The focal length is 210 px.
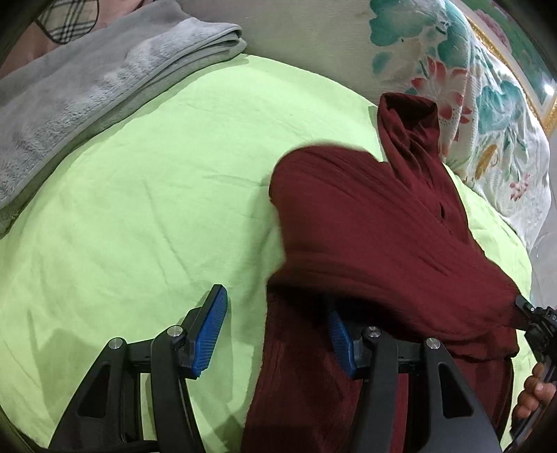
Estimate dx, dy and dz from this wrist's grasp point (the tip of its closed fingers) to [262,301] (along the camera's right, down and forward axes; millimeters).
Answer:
(-8, 9, 4)

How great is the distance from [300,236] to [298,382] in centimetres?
8.6

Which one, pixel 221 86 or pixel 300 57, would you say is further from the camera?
pixel 300 57

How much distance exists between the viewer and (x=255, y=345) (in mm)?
120

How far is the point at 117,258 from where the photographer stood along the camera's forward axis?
11.7cm

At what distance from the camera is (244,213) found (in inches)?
6.47

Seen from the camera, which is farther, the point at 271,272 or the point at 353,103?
the point at 353,103

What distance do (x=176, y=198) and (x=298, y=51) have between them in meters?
0.372

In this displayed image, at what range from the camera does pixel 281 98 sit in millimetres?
260

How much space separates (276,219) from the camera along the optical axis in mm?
169

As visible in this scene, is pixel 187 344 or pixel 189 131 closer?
pixel 187 344

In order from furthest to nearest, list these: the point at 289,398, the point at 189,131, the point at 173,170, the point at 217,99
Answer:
the point at 217,99, the point at 189,131, the point at 173,170, the point at 289,398

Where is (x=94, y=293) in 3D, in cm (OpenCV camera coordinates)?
(-11.8, 3.9, 10.0)

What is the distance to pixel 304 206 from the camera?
0.406 feet

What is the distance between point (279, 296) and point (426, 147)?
0.385 m

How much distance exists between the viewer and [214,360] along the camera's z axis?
0.108m

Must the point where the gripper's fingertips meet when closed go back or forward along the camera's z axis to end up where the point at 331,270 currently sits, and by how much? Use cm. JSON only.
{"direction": "back", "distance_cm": 3.3}

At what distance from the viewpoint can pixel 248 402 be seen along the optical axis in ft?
0.325

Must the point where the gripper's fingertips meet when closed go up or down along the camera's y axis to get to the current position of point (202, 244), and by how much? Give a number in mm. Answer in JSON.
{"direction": "up", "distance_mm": 27}

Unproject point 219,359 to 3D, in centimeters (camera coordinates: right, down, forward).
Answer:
(-3.3, 7.4, 10.9)

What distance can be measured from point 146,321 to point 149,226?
0.067m

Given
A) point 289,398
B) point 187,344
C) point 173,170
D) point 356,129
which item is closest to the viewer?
point 187,344

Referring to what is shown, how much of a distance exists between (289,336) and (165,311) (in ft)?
0.250

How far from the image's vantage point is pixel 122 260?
118 millimetres

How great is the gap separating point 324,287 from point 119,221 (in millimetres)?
147

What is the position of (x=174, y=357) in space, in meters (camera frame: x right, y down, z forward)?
(-0.036, 0.044, 0.062)

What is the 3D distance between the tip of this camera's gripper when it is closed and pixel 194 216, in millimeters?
79
